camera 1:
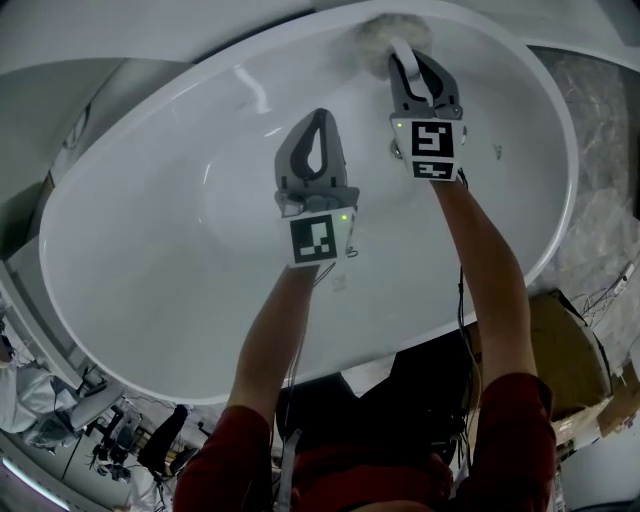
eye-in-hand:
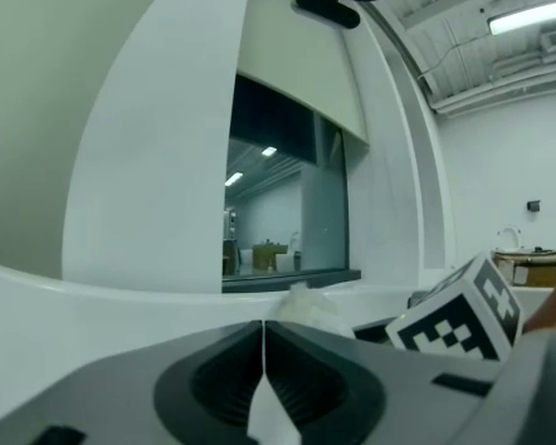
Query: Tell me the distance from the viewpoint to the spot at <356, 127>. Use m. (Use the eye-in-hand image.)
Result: 0.849 m
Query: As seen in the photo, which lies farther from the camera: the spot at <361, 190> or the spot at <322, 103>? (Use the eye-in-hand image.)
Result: the spot at <361, 190>
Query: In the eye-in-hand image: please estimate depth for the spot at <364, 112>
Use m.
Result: 0.939 m
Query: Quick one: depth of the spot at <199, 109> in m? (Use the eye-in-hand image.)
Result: 0.256 m
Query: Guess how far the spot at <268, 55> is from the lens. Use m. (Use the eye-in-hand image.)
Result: 0.557 m
